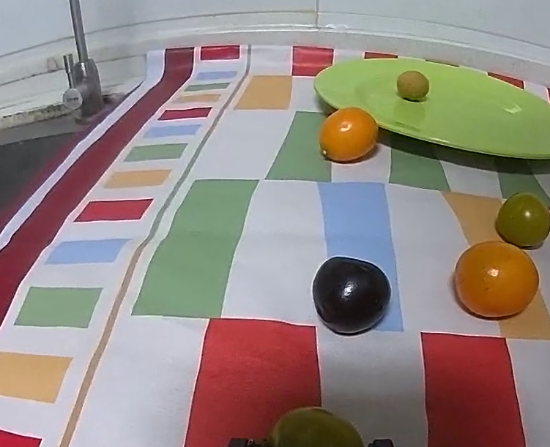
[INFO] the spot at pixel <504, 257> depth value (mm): 156
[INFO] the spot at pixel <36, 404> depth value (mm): 137
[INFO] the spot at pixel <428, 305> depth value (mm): 171
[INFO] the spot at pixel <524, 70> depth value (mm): 430
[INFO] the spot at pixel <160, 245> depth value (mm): 208
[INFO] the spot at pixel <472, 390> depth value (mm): 136
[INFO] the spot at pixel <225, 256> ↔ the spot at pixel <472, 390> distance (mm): 117
